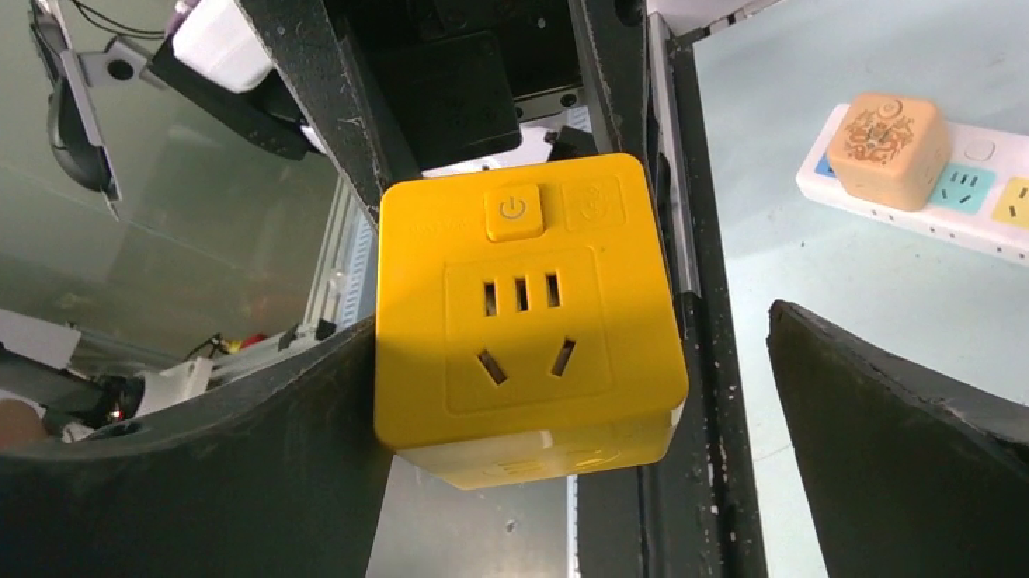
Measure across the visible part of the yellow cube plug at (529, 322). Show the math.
True size ≈ 5.5 cm
Opposite edges: (377, 343), (671, 304)
Size in pixels = √((671 - 377)² + (343 - 304)²) = 297 px
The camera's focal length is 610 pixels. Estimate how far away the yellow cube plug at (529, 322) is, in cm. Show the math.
Distance = focal length · true size / size in pixels = 610 · 5.5 / 297 = 11.3 cm
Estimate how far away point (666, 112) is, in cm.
62.5
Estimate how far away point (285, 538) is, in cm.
8.6
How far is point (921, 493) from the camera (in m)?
0.081
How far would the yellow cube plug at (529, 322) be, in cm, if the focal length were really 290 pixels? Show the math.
Distance = focal length · true size / size in pixels = 290 · 5.5 / 297 = 5.4 cm
